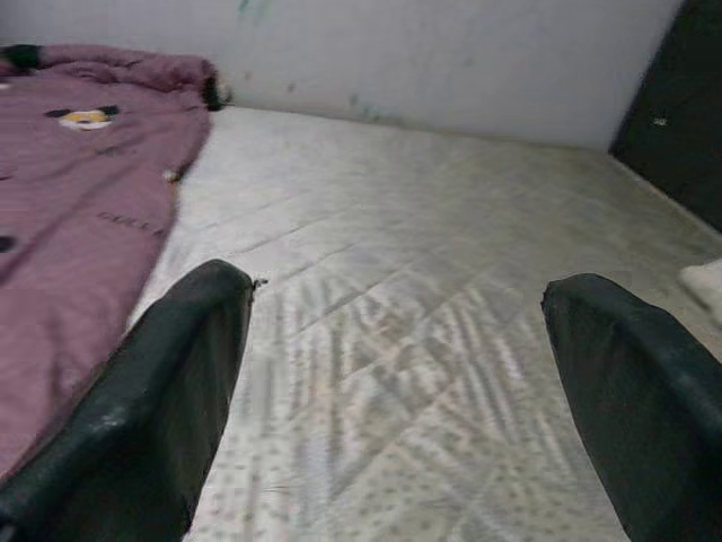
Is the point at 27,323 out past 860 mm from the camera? No.
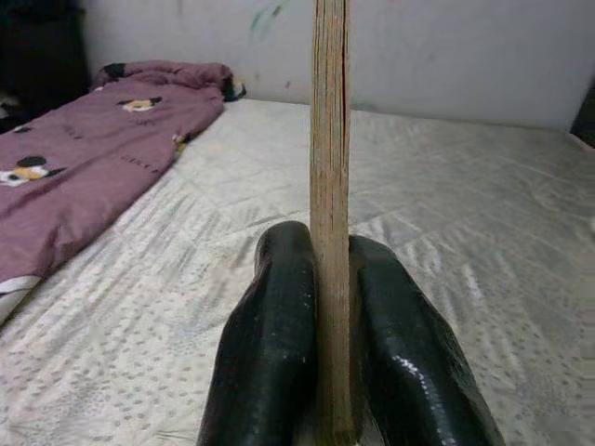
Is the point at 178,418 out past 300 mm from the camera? Yes.
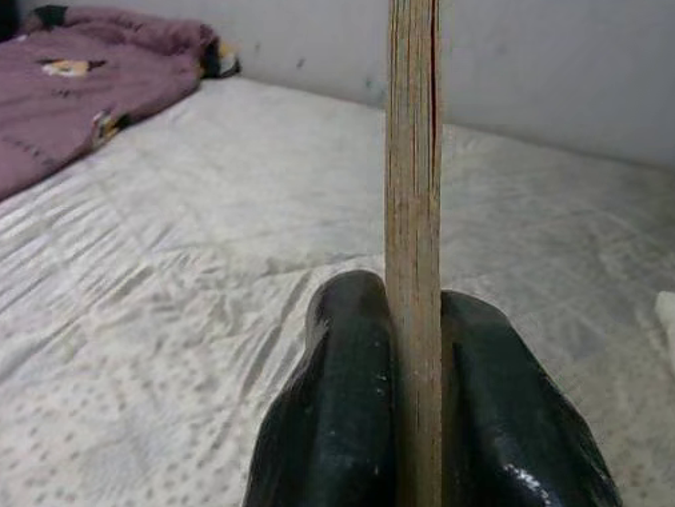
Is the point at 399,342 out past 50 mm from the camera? Yes.
